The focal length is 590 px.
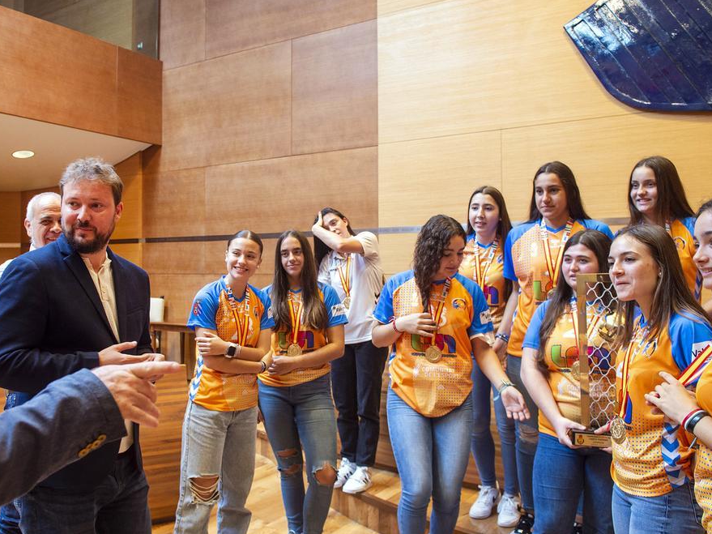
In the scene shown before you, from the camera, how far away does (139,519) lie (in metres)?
1.73

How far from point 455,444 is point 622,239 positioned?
1041 millimetres

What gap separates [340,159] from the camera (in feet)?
16.6

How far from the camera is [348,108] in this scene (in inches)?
197

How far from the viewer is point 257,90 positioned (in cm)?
554

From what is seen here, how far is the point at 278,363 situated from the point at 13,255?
7.71 meters

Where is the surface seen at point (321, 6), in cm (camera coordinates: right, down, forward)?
(-31, -232, 517)

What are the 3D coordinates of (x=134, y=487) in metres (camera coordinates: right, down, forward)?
(-0.67, 0.66, 1.72)

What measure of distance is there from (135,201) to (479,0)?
4.19 metres

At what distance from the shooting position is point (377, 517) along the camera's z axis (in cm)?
333

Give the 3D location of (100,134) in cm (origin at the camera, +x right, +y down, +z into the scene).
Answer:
(-262, -136, 581)

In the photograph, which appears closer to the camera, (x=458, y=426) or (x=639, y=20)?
(x=458, y=426)

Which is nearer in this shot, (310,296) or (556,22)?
(310,296)

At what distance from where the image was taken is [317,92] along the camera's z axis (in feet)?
17.1

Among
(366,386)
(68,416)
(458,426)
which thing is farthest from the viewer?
(366,386)

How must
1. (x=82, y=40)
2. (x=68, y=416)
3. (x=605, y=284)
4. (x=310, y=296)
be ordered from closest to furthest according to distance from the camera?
(x=68, y=416), (x=605, y=284), (x=310, y=296), (x=82, y=40)

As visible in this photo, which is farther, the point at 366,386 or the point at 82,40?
the point at 82,40

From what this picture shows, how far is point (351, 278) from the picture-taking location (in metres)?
3.63

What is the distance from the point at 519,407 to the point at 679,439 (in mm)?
668

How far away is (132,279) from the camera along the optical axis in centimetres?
186

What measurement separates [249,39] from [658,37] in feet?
11.5

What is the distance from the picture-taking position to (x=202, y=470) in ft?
7.80

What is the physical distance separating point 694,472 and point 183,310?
526 cm
